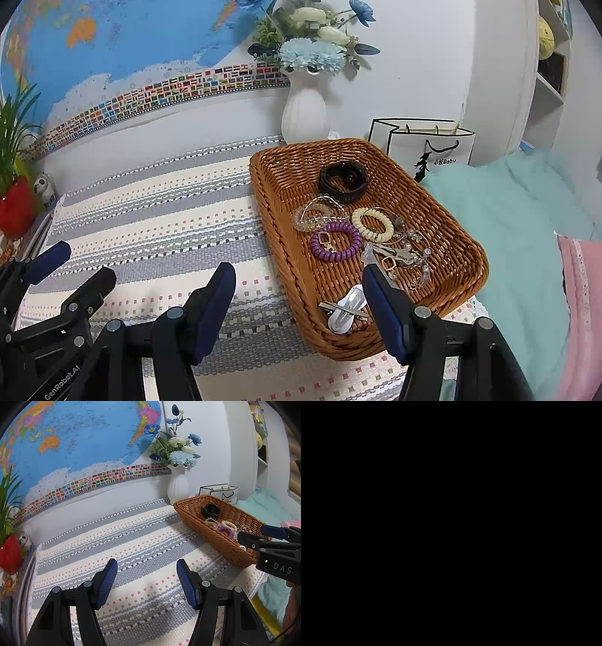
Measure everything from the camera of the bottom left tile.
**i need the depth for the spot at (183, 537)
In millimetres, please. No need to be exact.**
In camera coordinates, the spot at (183, 537) has a depth of 313 mm.

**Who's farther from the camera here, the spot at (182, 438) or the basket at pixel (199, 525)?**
Checking the spot at (182, 438) against the basket at pixel (199, 525), the farther from the camera turns out to be the spot at (182, 438).

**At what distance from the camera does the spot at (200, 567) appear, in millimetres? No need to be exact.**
The spot at (200, 567) lies at roughly 224 mm from the camera.

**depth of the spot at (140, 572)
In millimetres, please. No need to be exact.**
Relative to the camera, the spot at (140, 572) sits at a depth of 237 mm.

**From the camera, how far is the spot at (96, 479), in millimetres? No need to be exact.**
The distance from the camera to the spot at (96, 479) is 381 mm.

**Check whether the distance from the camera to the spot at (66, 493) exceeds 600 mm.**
no

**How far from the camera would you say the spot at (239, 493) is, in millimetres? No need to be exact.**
In this image, the depth of the spot at (239, 493) is roughly 639 mm.

